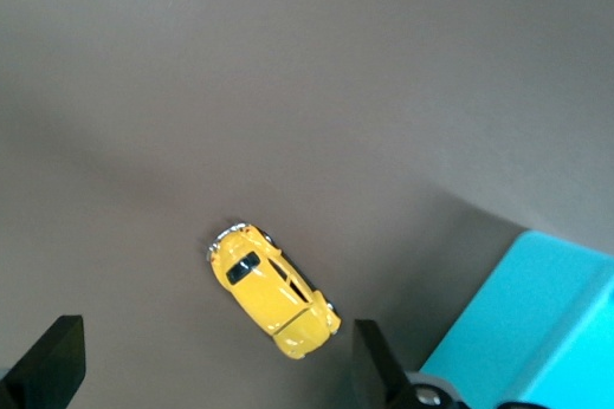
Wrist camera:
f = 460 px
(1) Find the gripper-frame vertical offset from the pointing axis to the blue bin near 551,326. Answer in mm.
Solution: 34 down
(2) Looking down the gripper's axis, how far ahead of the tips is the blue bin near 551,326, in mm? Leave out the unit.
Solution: 67
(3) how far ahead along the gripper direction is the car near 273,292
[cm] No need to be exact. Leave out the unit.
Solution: 14
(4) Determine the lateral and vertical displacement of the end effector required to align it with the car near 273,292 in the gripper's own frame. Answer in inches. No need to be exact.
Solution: 1 to the right; 2 down
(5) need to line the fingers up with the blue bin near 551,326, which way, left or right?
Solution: right
